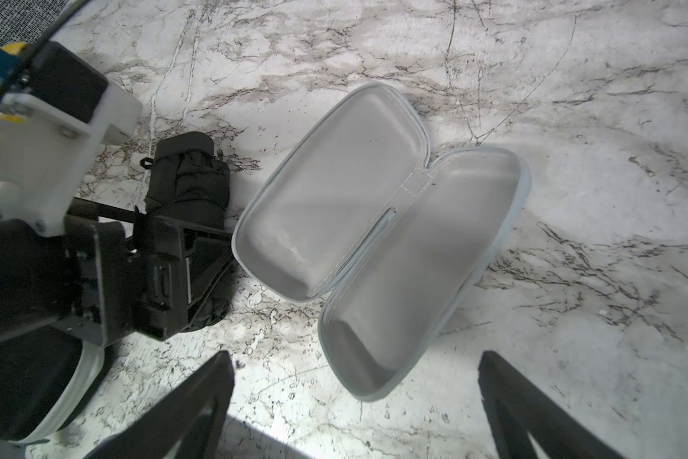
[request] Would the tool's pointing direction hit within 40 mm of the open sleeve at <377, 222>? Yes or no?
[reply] Yes.
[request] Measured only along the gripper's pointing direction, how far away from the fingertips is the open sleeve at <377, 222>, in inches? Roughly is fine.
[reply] Approximately 5 in.
